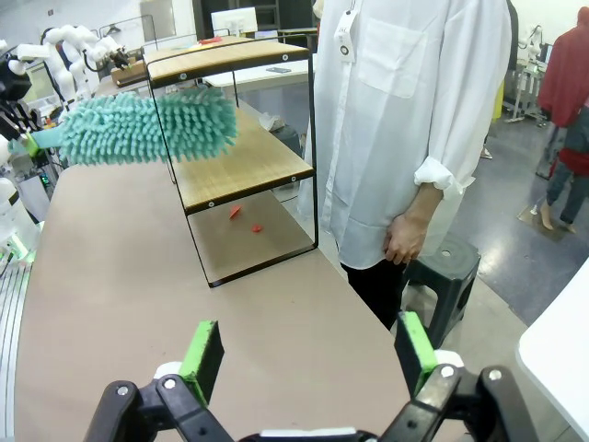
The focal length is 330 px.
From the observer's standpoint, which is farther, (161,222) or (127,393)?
(161,222)

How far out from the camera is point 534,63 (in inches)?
121.59

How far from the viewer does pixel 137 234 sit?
0.67m

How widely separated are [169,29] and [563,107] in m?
6.45

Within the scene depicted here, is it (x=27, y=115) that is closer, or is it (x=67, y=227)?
(x=27, y=115)

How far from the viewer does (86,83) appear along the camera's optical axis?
7.993 ft

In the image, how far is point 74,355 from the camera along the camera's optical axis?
426mm

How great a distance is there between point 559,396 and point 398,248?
0.40 metres

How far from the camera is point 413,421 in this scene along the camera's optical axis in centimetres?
7.2

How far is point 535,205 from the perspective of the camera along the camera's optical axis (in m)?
2.05

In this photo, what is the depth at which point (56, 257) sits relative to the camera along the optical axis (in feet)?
2.02

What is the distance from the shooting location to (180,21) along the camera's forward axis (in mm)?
5359

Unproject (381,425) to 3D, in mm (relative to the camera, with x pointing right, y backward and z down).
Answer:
(104, -342, 236)

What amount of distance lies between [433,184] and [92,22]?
256.75 inches

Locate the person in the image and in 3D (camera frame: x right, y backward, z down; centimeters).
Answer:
[405,111], at (18.9, -52.4, -20.1)

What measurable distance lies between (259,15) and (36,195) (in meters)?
5.69

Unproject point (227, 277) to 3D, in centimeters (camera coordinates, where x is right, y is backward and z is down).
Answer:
(-11.3, -54.9, 8.1)

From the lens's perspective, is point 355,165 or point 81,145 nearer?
point 81,145
